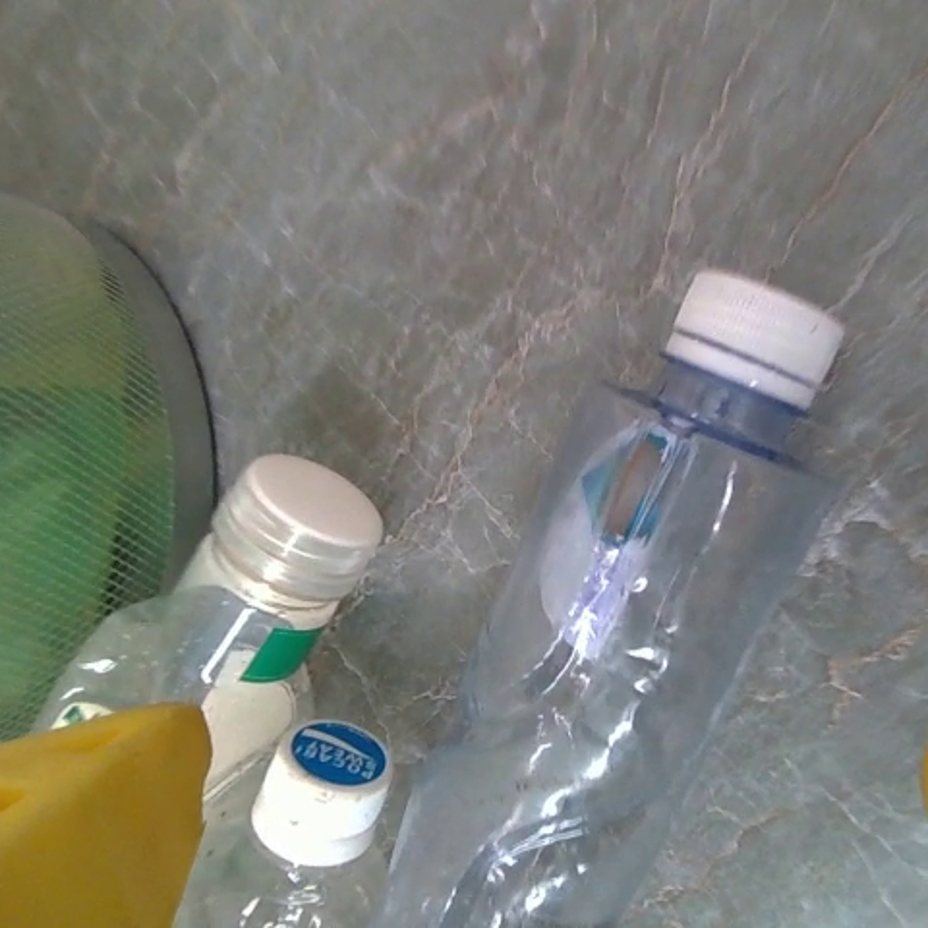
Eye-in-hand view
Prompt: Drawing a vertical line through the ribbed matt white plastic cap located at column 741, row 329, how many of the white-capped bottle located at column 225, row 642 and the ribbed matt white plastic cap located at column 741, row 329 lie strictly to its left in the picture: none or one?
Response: one

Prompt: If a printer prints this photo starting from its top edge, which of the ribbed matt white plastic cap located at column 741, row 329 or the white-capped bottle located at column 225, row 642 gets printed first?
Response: the ribbed matt white plastic cap

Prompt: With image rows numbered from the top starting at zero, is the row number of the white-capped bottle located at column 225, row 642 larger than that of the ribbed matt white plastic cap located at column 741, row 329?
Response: yes

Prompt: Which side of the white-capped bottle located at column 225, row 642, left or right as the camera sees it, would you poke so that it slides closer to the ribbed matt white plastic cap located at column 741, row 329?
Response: left

